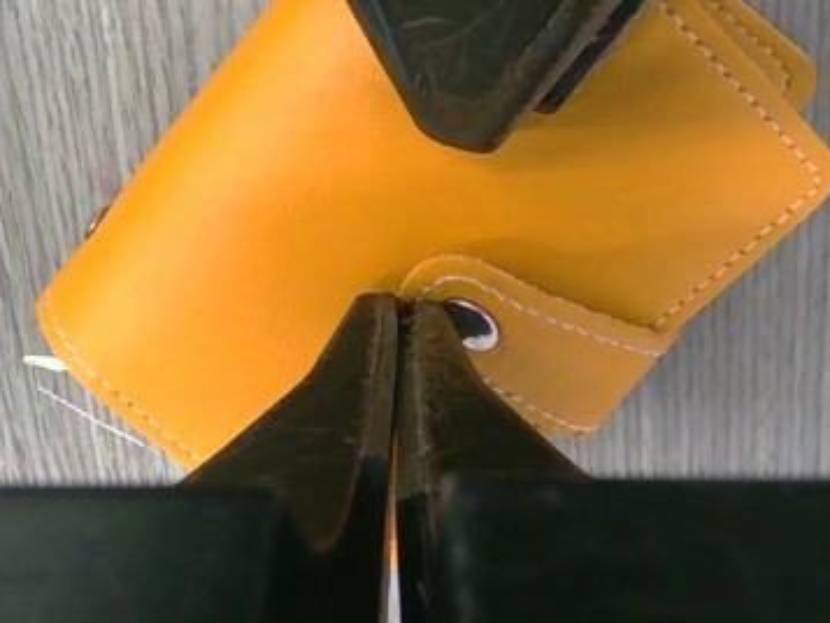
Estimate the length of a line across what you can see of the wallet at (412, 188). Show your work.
Real size ≈ 7.7 cm
Edge pixels: (253, 29), (621, 397)
Apparent size = √((621 − 253)² + (397 − 29)²) = 520 px
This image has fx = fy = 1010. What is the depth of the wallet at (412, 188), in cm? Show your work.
Depth = focal length × real size / apparent size = 1010 × 7.7 / 520 = 15.0 cm
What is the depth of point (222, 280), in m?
0.15
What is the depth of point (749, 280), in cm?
16.9
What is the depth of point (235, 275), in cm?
14.7
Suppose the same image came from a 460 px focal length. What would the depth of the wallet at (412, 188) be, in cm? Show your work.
Depth = focal length × real size / apparent size = 460 × 7.7 / 520 = 6.8 cm
